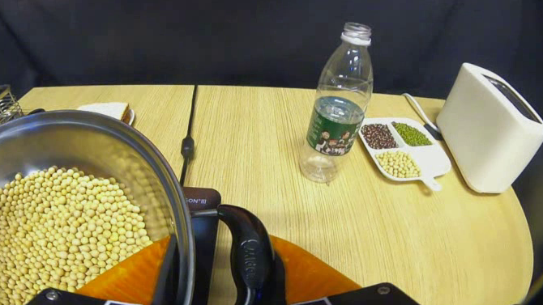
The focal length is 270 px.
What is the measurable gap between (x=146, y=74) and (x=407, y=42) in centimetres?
65.8

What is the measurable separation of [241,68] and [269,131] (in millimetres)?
223

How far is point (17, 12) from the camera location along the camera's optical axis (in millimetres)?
305

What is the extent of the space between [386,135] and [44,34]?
2.626 feet

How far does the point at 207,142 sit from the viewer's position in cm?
39.4

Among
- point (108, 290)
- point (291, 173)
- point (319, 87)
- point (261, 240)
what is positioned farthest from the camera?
point (291, 173)

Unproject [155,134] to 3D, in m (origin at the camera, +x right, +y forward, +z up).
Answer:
(-0.186, 0.387, 0.030)

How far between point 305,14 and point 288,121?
0.263 meters

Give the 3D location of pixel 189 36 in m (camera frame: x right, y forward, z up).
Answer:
(-0.164, 0.474, 0.276)

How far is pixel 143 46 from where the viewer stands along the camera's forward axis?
0.470m

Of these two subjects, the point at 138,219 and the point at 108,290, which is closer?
the point at 108,290

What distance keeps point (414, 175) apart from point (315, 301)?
0.349 m

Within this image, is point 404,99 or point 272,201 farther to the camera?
point 404,99

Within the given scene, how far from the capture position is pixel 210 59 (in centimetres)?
52.4

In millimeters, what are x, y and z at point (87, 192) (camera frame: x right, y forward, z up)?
(-150, 175, -43)

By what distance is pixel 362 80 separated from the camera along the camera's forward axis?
0.838 feet

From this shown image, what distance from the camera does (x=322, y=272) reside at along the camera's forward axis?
0.100 m

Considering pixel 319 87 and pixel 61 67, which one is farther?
pixel 61 67

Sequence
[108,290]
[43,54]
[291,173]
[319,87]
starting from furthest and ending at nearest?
[43,54]
[291,173]
[319,87]
[108,290]

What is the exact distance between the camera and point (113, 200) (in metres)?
0.177

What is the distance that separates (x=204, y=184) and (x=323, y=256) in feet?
0.597

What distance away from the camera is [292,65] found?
0.565 m

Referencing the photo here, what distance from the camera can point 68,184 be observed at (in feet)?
0.572
